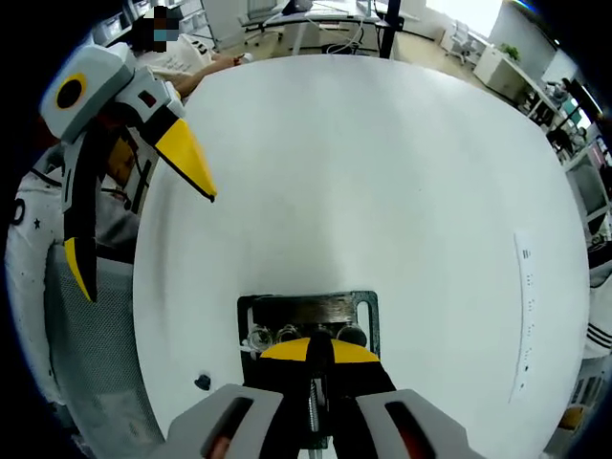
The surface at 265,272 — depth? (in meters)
0.201 meters
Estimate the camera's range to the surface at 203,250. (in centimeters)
20.9 centimeters
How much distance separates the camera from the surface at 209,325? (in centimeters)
18.7 centimeters
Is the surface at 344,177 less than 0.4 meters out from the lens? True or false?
True
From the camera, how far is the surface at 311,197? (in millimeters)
221 millimeters
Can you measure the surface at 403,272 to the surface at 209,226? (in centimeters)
22.3 centimeters
